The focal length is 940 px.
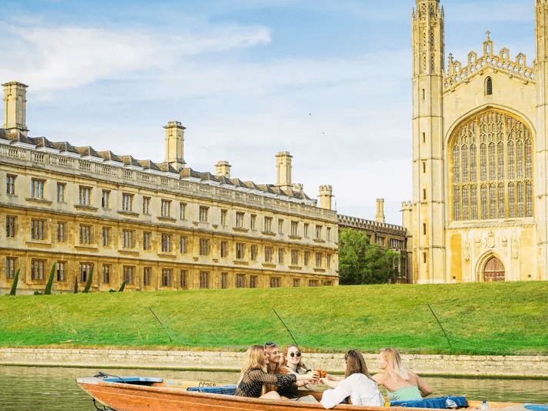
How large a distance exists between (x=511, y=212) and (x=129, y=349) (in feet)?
146

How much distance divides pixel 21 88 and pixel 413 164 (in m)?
29.5

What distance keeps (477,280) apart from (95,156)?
99.1 ft

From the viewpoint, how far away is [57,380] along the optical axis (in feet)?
85.1

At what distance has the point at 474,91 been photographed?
71476 millimetres

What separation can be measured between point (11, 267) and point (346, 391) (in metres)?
45.7

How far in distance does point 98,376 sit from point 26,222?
137 feet

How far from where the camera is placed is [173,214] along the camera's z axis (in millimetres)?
69614

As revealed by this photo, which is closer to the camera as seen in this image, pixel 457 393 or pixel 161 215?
pixel 457 393

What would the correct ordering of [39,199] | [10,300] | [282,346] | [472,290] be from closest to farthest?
1. [282,346]
2. [472,290]
3. [10,300]
4. [39,199]

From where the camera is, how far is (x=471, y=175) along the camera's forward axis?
7169 centimetres

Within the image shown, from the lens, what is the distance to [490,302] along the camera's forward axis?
35.6 m

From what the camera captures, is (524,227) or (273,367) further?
(524,227)

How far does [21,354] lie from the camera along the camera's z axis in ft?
113

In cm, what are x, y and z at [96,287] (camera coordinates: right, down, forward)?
(-1171, 543, 6201)

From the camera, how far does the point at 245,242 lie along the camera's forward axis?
76.3 meters

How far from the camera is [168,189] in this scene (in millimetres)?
69020

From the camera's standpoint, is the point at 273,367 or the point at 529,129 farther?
the point at 529,129

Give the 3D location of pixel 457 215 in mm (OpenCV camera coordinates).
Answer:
(14133, 797, 72213)

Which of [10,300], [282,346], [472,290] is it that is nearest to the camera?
[282,346]

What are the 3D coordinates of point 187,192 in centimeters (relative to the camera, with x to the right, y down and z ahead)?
(-651, -101, 7088)

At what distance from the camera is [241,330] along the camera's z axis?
35.6m

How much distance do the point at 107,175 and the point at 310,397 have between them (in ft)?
165
